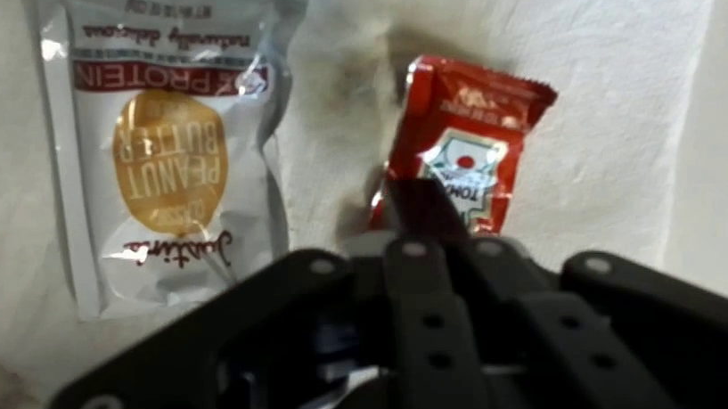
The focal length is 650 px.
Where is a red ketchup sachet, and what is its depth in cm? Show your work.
Location: (483, 122)
Opposite edges: (403, 113), (519, 162)
Apparent size = √((519 − 403)² + (162 − 113)²) = 126 px
Physical size ≈ 3.4 cm
Depth = focal length × physical size ÷ apparent size = 650 × 3.4 ÷ 126 = 17.5 cm
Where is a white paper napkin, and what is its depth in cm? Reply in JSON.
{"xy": [608, 105], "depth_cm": 18.0}
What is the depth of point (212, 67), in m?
0.167
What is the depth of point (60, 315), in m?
0.203
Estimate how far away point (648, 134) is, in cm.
18.3
